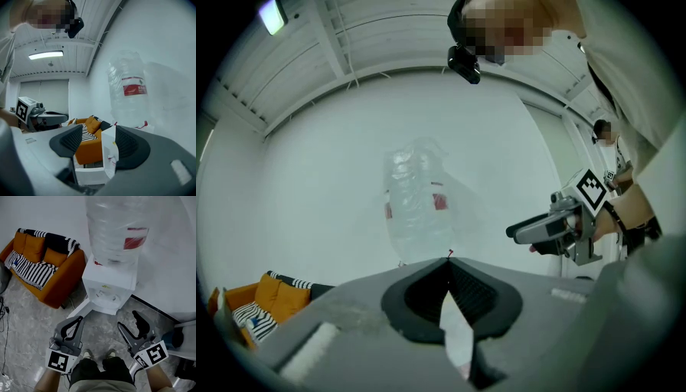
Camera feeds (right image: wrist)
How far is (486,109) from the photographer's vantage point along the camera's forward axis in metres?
0.911

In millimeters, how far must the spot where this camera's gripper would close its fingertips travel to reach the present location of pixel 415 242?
298

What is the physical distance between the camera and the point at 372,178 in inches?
27.91

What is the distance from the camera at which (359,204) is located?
2.214ft

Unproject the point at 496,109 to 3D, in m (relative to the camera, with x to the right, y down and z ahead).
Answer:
(0.519, -0.882, 0.930)

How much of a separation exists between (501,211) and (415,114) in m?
1.020

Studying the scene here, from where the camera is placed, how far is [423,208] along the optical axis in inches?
14.80

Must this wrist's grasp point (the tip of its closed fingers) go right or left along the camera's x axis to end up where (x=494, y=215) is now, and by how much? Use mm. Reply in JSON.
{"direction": "right", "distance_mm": 350}

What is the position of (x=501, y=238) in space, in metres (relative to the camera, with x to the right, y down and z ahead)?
(0.414, 0.299, 0.758)

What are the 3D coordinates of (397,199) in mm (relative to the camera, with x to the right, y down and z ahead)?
(-155, 7, 366)

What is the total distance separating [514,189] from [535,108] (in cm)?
163.4

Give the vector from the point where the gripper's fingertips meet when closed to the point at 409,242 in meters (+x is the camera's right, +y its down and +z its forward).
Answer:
(-0.125, 0.102, 0.256)

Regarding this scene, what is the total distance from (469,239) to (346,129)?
1.346m

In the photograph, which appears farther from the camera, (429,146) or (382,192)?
(382,192)

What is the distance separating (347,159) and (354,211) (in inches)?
15.62

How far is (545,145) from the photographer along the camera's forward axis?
0.970 m

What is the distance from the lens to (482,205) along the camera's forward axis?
77.5 centimetres

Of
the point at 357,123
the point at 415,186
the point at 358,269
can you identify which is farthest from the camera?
the point at 357,123

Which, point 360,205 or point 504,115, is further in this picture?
point 504,115

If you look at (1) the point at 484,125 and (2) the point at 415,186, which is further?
(1) the point at 484,125

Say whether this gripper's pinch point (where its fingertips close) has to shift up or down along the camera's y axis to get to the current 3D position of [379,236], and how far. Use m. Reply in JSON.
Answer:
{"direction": "down", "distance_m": 0.202}

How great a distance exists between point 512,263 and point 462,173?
78.4 cm

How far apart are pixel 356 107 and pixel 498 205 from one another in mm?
1525

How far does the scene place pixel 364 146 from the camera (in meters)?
0.736

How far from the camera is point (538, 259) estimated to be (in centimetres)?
76.8

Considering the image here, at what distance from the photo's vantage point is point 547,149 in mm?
974

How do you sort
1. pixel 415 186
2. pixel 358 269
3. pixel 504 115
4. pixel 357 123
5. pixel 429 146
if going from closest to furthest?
pixel 415 186 < pixel 429 146 < pixel 358 269 < pixel 357 123 < pixel 504 115
